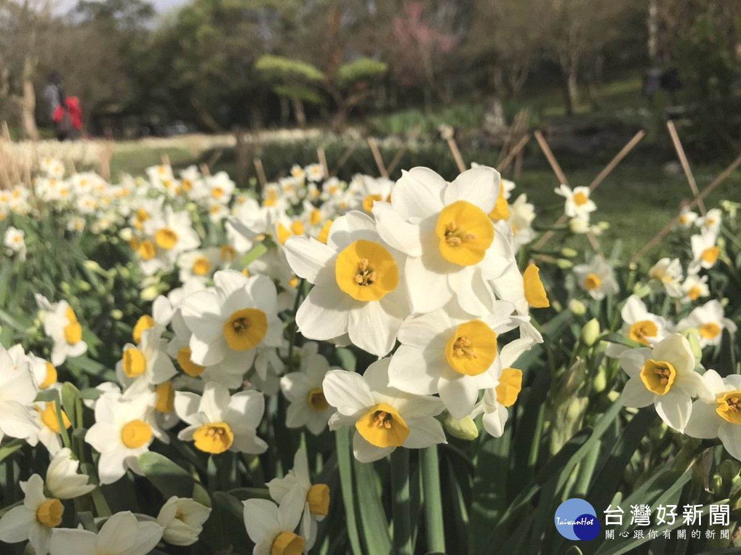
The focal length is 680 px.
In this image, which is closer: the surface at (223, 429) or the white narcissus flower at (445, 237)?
the white narcissus flower at (445, 237)

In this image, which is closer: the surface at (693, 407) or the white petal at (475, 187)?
the white petal at (475, 187)

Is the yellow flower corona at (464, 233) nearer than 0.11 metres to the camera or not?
no

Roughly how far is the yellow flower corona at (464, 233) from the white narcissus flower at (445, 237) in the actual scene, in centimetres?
0.5 centimetres

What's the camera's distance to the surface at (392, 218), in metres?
0.183 metres

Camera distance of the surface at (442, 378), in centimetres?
18.8 centimetres

